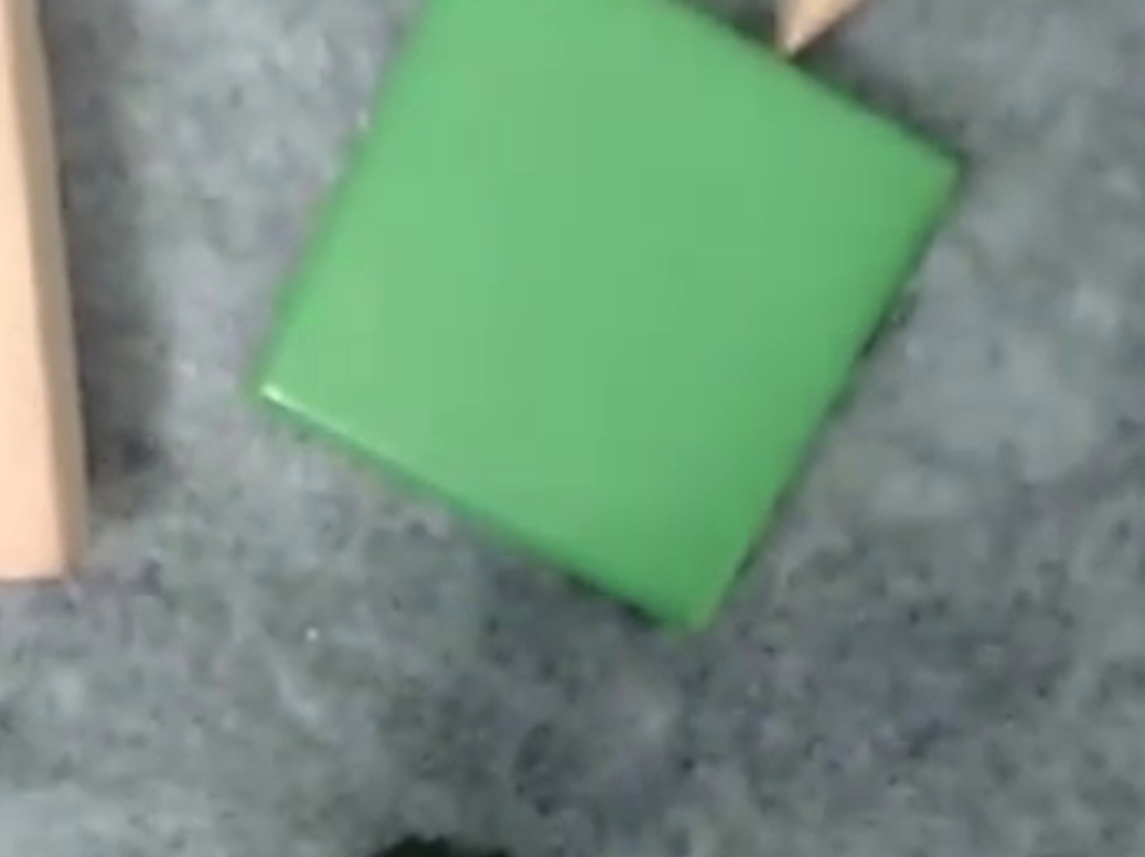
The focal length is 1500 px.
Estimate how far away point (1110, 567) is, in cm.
11.1
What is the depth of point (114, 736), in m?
0.113
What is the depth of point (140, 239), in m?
0.103
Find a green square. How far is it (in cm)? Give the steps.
Pixel: (600, 249)
Edges: (458, 506), (728, 24)
Span in pixels = √((728 − 458)² + (506 − 24)²) = 552 px
Physical span ≈ 3.4 cm
Distance from the camera = focal length × physical span ÷ span in pixels = 1500 × 3.4 ÷ 552 = 9.2 cm
